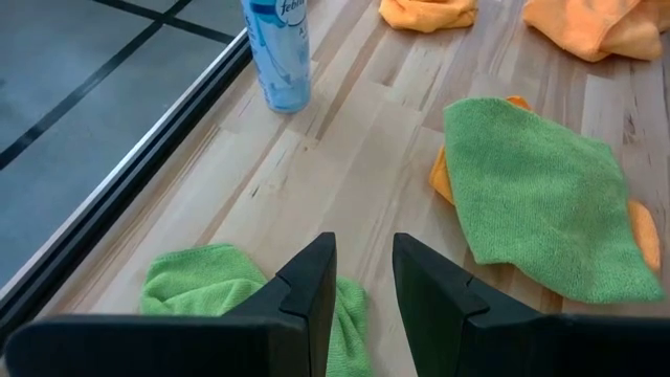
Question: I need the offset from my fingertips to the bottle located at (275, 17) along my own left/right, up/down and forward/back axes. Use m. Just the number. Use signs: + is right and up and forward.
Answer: -0.065, 0.098, 0.231

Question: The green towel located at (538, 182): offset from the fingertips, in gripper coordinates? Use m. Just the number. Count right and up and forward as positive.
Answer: 0.164, -0.037, 0.181

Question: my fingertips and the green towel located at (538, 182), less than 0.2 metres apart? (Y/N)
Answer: N.

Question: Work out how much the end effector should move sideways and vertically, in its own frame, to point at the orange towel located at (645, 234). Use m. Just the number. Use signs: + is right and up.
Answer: 0.271, -0.086

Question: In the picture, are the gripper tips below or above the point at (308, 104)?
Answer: Below.

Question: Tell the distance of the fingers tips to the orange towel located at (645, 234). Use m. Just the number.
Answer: 0.336

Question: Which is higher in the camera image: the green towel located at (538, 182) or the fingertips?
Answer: The green towel located at (538, 182).

